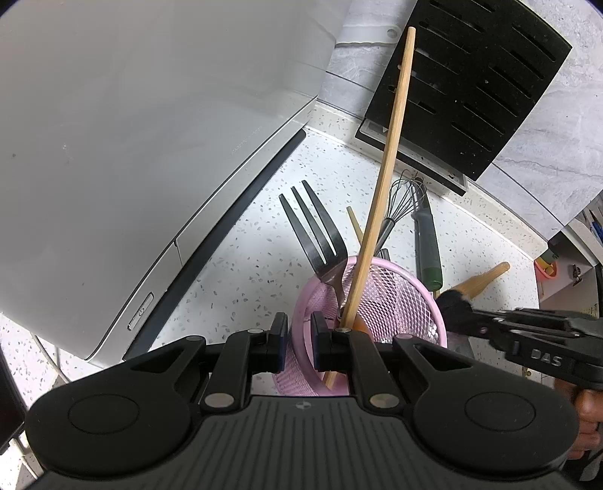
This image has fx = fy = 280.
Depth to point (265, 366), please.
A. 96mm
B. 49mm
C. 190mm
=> A.
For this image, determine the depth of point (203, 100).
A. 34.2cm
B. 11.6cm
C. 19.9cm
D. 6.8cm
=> B.
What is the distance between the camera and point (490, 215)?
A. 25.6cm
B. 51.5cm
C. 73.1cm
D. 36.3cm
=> D.
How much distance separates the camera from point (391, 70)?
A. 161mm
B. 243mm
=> B.
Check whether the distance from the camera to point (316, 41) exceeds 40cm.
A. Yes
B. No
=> B.
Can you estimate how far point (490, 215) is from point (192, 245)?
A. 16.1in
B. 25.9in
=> A.
